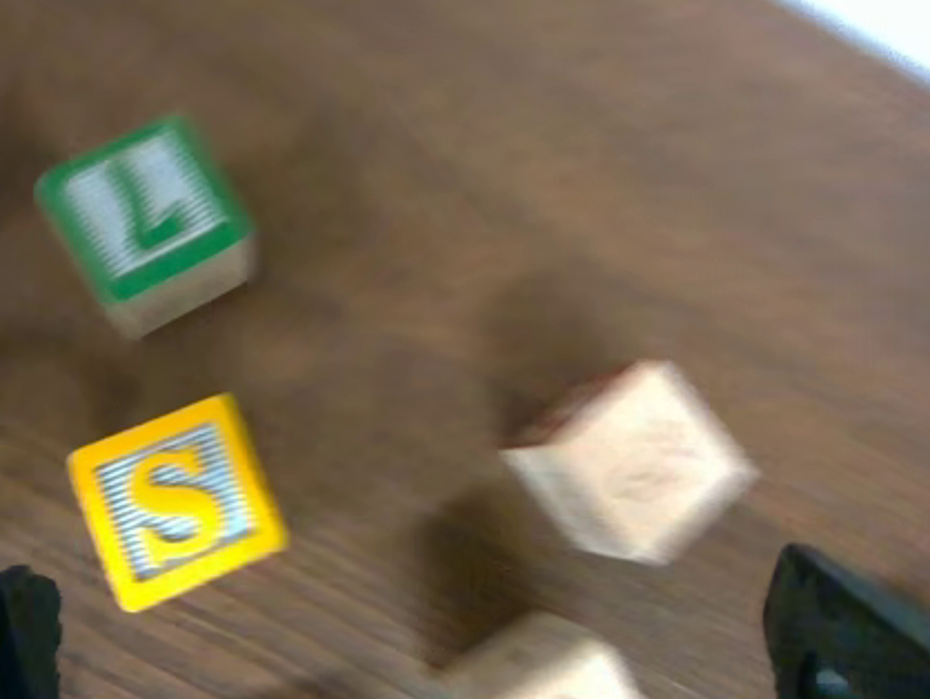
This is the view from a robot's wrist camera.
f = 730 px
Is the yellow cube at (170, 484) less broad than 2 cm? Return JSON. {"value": false}
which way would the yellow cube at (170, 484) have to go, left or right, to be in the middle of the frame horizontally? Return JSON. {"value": "right"}
